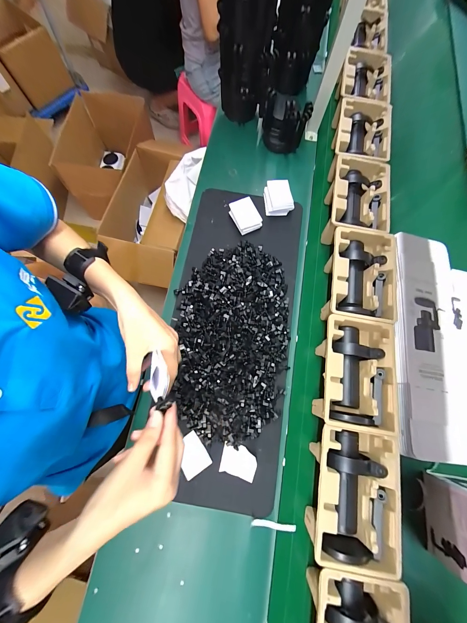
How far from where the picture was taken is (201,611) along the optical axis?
0.470 metres

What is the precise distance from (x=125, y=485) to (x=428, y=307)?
0.658 metres

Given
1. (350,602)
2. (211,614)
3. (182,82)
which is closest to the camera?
(350,602)

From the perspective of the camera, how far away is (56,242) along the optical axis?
13.50 inches

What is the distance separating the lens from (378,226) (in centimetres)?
62.9

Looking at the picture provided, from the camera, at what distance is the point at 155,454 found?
9.89 inches

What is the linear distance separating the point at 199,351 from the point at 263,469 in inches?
11.40

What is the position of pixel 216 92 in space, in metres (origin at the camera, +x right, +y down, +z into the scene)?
(-0.080, -1.030, 1.155)

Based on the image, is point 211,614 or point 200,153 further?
point 200,153

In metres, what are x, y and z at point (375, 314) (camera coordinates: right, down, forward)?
(0.327, 0.007, 0.567)

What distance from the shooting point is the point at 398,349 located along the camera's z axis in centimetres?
52.4

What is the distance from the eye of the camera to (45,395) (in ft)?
0.810

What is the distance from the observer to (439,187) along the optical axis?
107.0 cm

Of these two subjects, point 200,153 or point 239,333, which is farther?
point 200,153

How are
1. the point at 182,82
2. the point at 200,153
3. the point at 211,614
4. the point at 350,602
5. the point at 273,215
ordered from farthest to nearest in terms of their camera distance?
1. the point at 182,82
2. the point at 200,153
3. the point at 273,215
4. the point at 211,614
5. the point at 350,602

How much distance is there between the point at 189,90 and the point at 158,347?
1.544 meters

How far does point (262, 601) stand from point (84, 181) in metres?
1.816

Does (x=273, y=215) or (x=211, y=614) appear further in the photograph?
(x=273, y=215)

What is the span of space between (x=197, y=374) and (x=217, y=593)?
1.361 feet

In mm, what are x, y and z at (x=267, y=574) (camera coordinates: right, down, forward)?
(66, 513, 479)

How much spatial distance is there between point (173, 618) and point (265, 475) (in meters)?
0.311

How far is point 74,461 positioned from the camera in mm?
391

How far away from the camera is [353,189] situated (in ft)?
2.190
